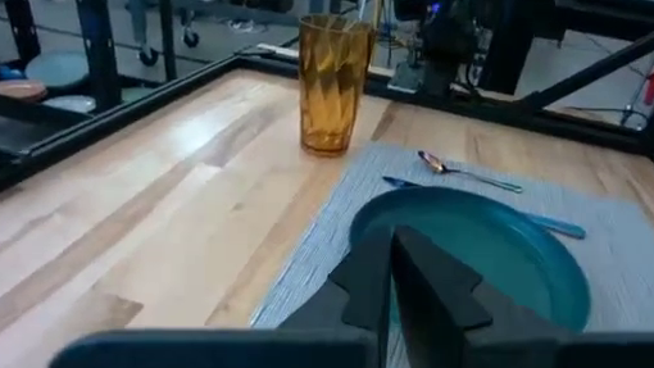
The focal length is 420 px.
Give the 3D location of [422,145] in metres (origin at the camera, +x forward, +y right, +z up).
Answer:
(0.618, 0.145, 0.058)

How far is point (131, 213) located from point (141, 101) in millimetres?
252

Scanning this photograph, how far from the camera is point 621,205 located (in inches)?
20.82

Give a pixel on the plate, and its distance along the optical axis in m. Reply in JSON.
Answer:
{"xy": [504, 244], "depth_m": 0.413}

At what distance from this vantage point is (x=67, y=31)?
9.820 feet

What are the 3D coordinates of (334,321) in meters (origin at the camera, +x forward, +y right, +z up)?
(0.061, 0.001, -0.020)

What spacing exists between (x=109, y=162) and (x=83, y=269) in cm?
17.6

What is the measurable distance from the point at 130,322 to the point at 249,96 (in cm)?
47.1

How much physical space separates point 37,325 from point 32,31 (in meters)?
3.015

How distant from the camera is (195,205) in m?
0.428

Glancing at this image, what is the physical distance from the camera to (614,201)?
53.7 centimetres

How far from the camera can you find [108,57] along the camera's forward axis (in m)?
1.814

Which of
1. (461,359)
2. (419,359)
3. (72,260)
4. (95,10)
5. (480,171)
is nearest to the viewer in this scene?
(461,359)

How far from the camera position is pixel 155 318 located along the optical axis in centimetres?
30.9

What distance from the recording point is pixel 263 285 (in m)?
0.347

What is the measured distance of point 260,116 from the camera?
0.642m

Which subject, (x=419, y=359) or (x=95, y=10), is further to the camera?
(x=95, y=10)

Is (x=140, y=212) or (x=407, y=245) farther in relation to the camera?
(x=140, y=212)
